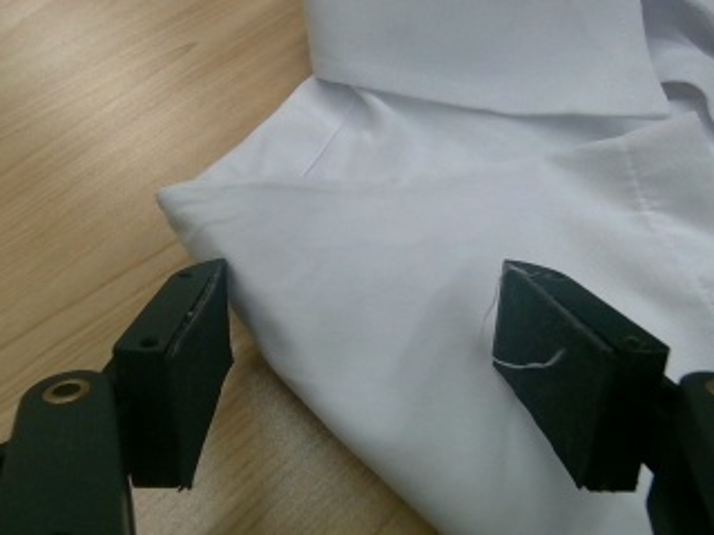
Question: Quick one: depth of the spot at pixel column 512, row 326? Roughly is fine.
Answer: Approximately 9cm.

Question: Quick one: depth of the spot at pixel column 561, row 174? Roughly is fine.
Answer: Approximately 12cm.

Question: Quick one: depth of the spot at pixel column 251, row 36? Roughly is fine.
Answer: Approximately 18cm.

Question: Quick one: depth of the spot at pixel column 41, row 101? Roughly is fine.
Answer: Approximately 16cm.

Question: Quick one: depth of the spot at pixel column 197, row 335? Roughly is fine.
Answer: Approximately 8cm.

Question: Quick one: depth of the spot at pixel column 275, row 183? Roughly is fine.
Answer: Approximately 12cm.

